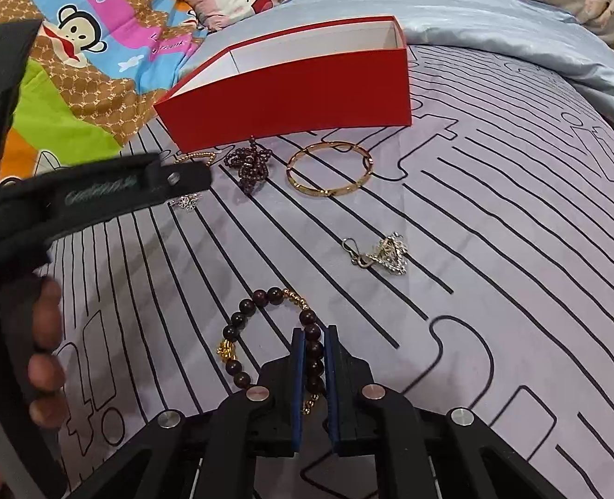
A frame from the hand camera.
Measured from the camera, the point at (345, 471) is 0.09 meters away.
The distance from the point at (409, 242) to the point at (345, 471) is 0.11 meters.
The segment joining the point at (148, 264) and the point at (521, 232) has a length of 0.24 meters.
Of the point at (148, 264) and the point at (199, 340), the one farther from the camera is the point at (148, 264).
The point at (199, 340) lies at a distance from the point at (138, 345) of about 0.05 meters.
The depth of the point at (423, 98) is 0.22 meters.
From the viewpoint of this photo, the point at (138, 345) is 0.15 meters away.
